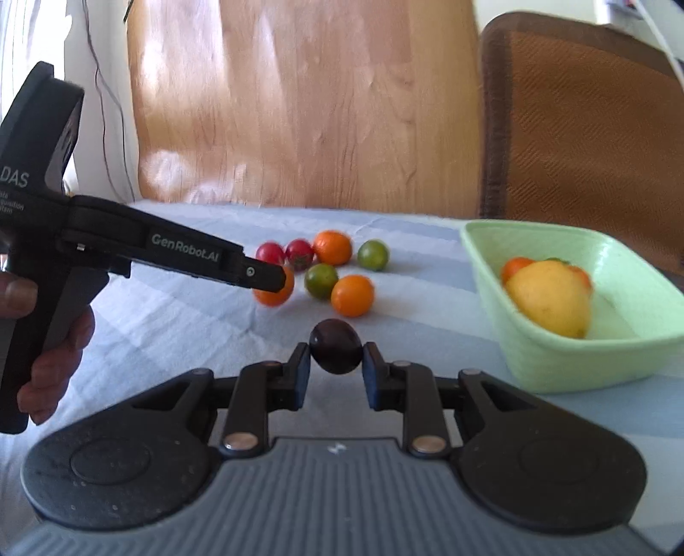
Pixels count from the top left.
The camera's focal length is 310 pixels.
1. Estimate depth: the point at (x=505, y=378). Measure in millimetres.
166 mm
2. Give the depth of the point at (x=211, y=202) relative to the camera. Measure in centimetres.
58.0 cm
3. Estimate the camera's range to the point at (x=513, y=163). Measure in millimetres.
342 mm
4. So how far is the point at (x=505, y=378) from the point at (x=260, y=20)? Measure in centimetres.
58.0 cm
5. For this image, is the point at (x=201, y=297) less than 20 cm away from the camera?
No
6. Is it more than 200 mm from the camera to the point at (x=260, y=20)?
Yes
